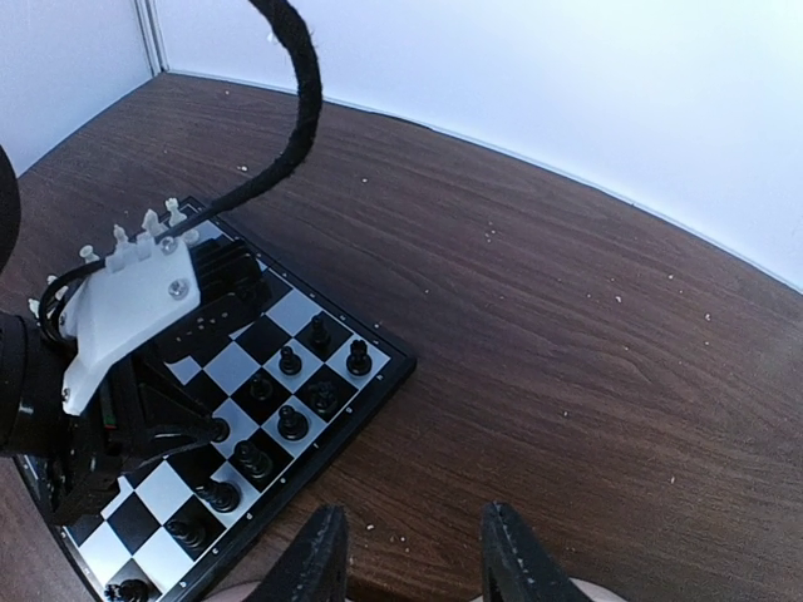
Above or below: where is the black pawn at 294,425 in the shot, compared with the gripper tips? above
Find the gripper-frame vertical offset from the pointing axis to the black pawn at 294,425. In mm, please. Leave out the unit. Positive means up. -88
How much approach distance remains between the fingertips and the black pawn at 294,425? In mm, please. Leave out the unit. 137
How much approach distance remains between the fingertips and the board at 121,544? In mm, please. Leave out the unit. 53
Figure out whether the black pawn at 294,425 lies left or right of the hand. left
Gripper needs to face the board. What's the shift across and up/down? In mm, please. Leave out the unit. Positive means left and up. (+184, -135)
